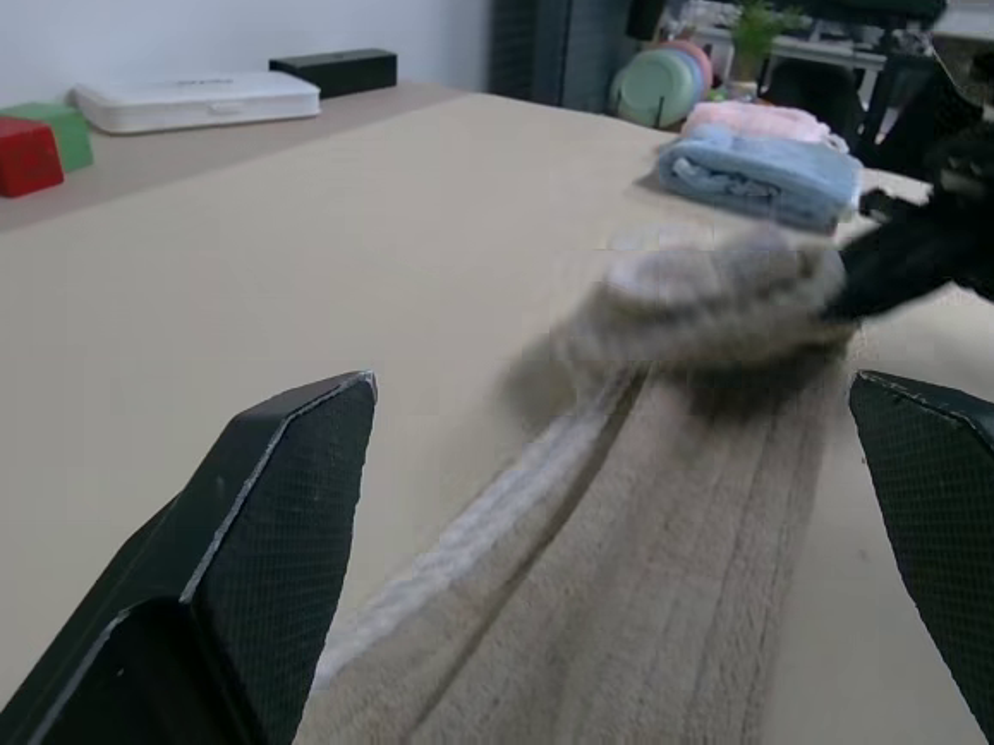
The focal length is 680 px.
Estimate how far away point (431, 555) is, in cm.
19.9
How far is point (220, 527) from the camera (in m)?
0.060
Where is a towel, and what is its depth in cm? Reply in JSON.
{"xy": [802, 186], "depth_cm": 53.6}
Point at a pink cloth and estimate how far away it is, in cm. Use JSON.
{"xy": [749, 119], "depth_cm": 68.5}
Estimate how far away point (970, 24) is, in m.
0.240
